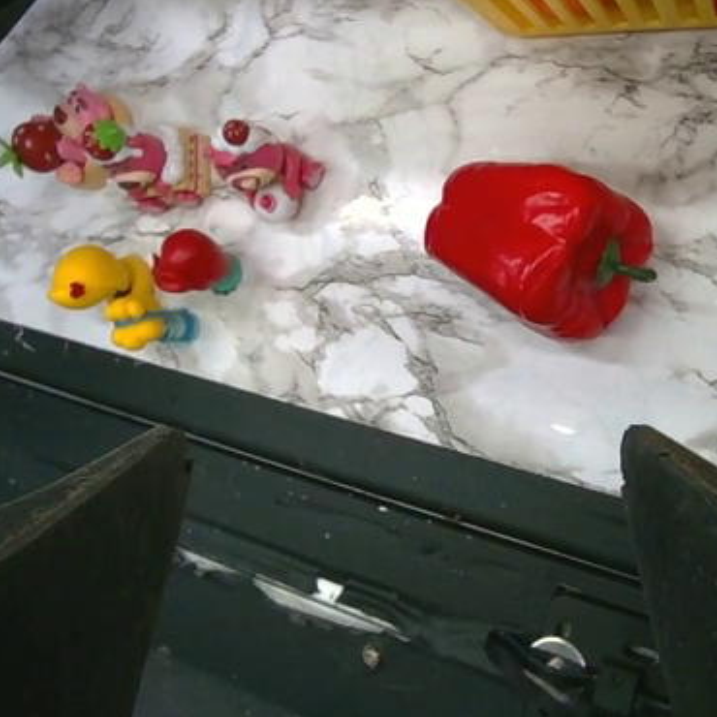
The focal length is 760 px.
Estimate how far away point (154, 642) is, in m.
0.446
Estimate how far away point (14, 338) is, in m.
0.515
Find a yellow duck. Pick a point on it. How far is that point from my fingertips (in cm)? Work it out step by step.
Where the fingertips would meet: at (400, 442), depth ≈ 14.9 cm
Yellow duck: at (88, 278), depth ≈ 42.0 cm
Forward = object depth - fingertip depth = 42.0 - 14.9 = 27.1 cm
Right of the fingertips ≈ -18.4 cm
Down from the fingertips ≈ -5.5 cm
Total distance = √(forward² + right² + down²) = √(27.1² + (-18.4)² + (-5.5)²) = 33.2 cm
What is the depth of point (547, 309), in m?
0.304
